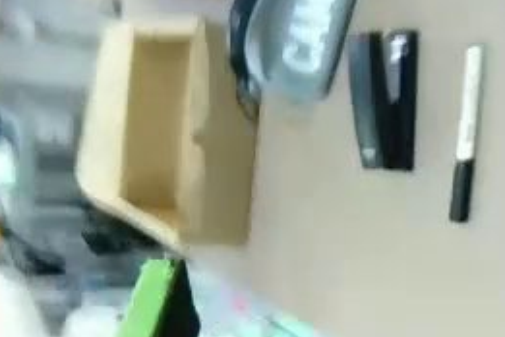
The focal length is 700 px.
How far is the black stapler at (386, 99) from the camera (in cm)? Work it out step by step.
True size ≈ 5.3 cm
Endpoints: (353, 99), (415, 99)
Size in pixels = 415 − 353 = 62 px
Depth = focal length × true size ÷ size in pixels = 700 × 5.3 ÷ 62 = 59.8 cm
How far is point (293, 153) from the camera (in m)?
0.719
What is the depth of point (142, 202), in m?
0.883
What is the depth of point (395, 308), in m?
0.584
